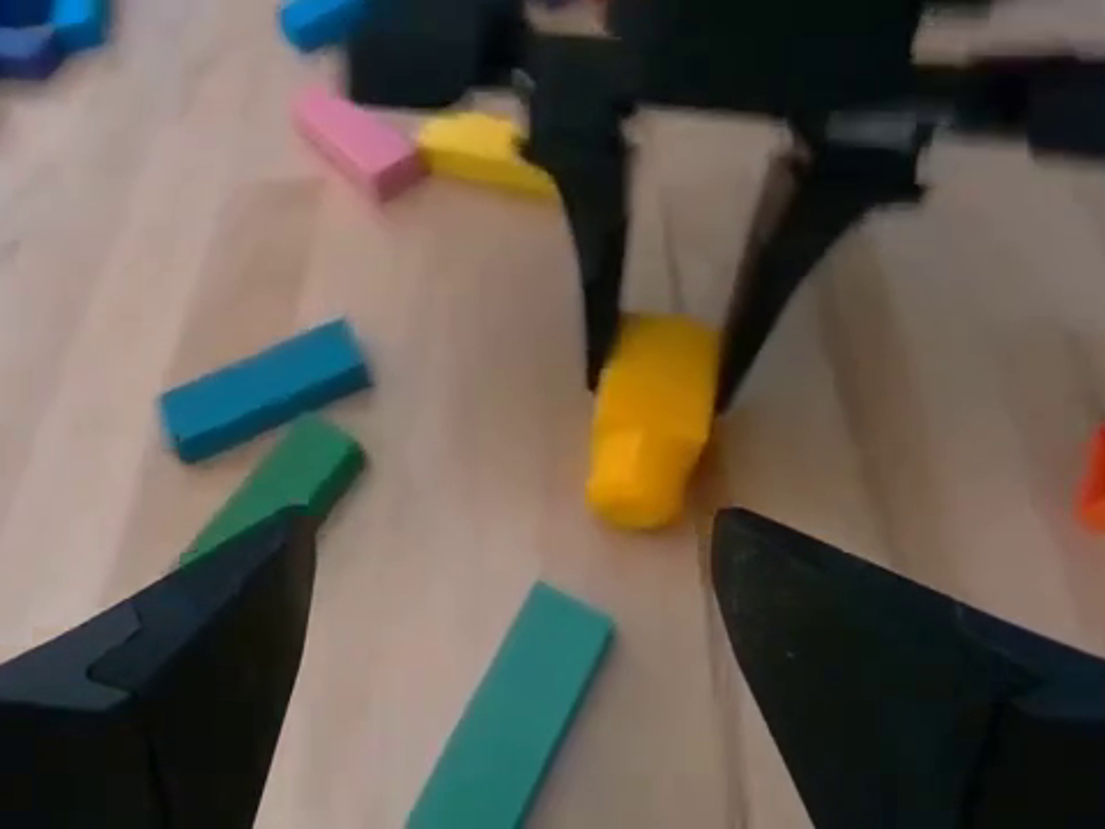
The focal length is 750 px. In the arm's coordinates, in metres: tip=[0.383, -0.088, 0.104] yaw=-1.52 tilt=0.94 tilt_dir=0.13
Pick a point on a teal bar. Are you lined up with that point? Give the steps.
Teal bar: pixel (507, 705)
Spot straight below the gripper: (531, 708)
Gap right in the picture ≈ -0.006 m
Gap up in the picture ≈ 0.001 m
Picture right, in the arm's axes = (cos(yaw), sin(yaw)) = (cos(-1.52), sin(-1.52)) = (0.051, -0.999)
Picture up, in the arm's axes = (-sin(yaw), cos(yaw)) = (0.999, 0.051)
Move = gap right × picture right + gap up × picture up = -0.006 × (0.051, -0.999) + 0.001 × (0.999, 0.051) = (0.001, 0.006) m
New position = tip + move = (0.383, -0.088) + (0.001, 0.006) = (0.384, -0.082) m
Length of the move = √(0.001² + 0.006²) = 0.006 m
Lined up (within 0.02 m)? 0.006 < 0.02, so yes
